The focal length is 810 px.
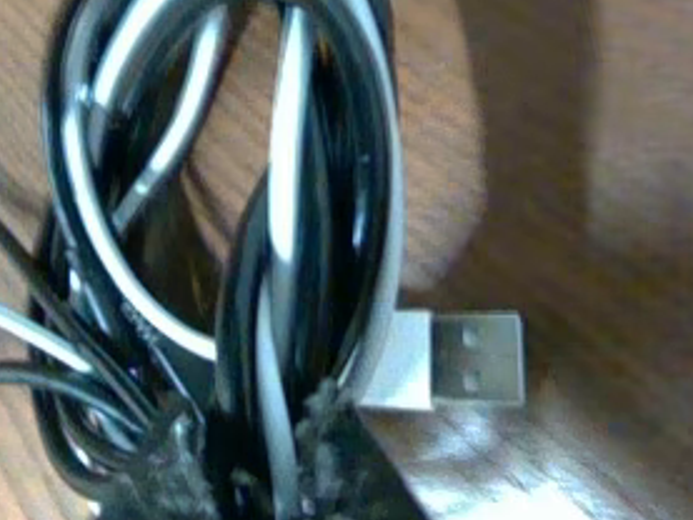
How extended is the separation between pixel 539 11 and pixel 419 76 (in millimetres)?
20

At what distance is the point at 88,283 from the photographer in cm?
14.2

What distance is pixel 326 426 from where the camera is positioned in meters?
0.084

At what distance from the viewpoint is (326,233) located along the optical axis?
0.095 metres

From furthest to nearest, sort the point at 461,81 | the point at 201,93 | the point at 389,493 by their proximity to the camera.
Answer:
the point at 201,93
the point at 461,81
the point at 389,493

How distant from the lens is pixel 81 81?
0.134m

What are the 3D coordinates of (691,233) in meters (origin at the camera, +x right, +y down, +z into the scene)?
(0.042, -0.004, 0.107)

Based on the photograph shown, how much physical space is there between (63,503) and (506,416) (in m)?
0.099

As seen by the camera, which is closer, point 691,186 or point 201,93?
point 691,186

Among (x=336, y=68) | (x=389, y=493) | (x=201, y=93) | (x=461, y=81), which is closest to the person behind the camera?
(x=389, y=493)

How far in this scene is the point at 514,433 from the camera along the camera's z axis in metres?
0.119

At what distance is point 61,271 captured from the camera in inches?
6.23

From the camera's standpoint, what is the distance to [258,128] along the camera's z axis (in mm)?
142

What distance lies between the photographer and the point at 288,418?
8.9 centimetres

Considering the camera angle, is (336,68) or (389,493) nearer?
(389,493)

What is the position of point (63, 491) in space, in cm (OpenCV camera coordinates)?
(-5.9, 4.9, 16.8)

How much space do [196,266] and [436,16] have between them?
0.204ft

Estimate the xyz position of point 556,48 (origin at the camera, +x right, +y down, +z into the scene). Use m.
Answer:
(0.029, -0.030, 0.115)

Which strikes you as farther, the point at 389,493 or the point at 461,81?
the point at 461,81

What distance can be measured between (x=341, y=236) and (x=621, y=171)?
4.0 cm

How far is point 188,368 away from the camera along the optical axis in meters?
0.133

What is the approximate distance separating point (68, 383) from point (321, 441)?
8.4 cm

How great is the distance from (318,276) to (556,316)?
0.039 meters
